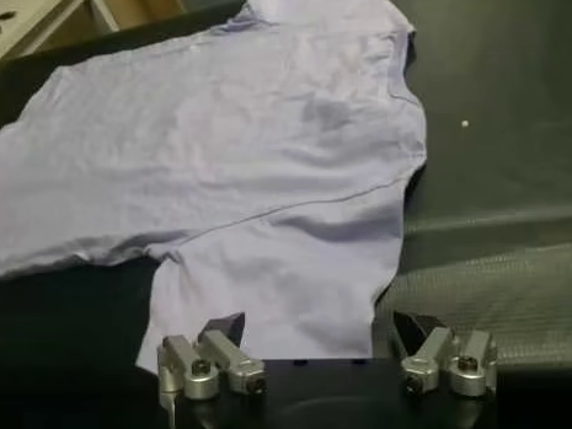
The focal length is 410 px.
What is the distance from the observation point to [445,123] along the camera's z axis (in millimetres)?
341

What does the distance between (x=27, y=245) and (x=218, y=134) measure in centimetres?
20.5

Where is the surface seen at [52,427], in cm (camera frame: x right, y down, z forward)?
(-15.6, 14.2, 27.0)

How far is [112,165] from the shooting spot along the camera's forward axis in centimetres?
42.8

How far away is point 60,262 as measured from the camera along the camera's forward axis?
14.08 inches

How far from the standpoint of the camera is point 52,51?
754 mm

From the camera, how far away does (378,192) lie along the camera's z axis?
0.293m

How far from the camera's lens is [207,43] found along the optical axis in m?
0.567

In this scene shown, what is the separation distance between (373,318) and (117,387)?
6.92 inches

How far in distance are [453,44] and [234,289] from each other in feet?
1.095

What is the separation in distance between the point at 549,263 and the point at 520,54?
0.231 m

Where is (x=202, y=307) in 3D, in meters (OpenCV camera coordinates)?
(-0.057, 0.064, 0.278)

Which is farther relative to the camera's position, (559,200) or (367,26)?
(367,26)

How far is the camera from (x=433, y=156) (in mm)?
320

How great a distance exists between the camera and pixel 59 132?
513 mm

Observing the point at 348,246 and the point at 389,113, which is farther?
the point at 389,113

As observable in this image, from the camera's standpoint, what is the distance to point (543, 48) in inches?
14.44

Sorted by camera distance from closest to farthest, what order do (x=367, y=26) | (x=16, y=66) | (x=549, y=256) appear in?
(x=549, y=256) < (x=367, y=26) < (x=16, y=66)

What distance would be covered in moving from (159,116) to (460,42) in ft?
1.093

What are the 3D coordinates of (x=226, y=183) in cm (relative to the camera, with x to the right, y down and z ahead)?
(-5.1, -2.7, 35.7)

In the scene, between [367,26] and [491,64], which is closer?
[491,64]

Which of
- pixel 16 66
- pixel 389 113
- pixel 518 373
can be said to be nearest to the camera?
pixel 518 373

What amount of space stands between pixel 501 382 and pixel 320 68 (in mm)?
344
